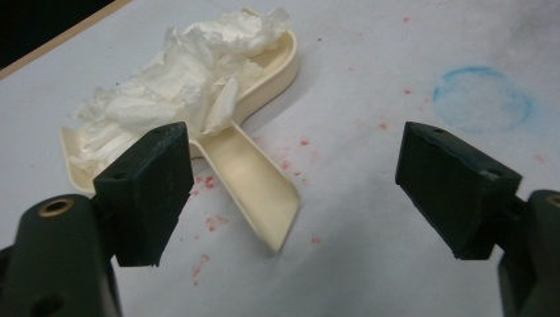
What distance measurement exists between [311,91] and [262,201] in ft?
0.27

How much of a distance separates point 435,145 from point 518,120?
95mm

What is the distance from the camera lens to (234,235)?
0.491 feet

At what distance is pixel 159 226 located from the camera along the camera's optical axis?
81mm

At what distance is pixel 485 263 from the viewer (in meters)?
0.12

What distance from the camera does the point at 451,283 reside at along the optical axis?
0.11 meters

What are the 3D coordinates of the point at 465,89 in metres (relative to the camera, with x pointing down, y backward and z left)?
(-0.040, -0.162, -0.105)

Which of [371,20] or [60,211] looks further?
[371,20]

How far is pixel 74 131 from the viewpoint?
0.23 m

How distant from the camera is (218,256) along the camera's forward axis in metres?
0.15

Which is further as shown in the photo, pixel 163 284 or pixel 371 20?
pixel 371 20

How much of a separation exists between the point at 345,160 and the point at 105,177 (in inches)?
4.62

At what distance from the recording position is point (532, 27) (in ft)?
0.57

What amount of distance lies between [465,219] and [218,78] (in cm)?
15.2

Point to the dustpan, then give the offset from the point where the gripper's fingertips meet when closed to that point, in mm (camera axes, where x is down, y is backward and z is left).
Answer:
(255,189), offset (22, -54, 19)

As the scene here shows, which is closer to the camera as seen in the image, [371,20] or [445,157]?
[445,157]

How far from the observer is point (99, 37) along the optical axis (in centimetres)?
32.6

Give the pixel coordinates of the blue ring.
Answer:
(484, 99)

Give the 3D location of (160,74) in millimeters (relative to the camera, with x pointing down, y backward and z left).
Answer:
(-53, -179, 75)
